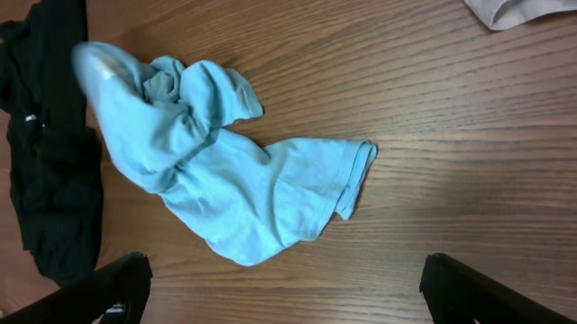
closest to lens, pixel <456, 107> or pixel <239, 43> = pixel <456, 107>
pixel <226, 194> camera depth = 0.361 m
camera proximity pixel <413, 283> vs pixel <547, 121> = pixel <547, 121>
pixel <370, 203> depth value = 0.308 m
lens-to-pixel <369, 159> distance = 0.301 m
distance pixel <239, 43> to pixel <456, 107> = 0.264 m
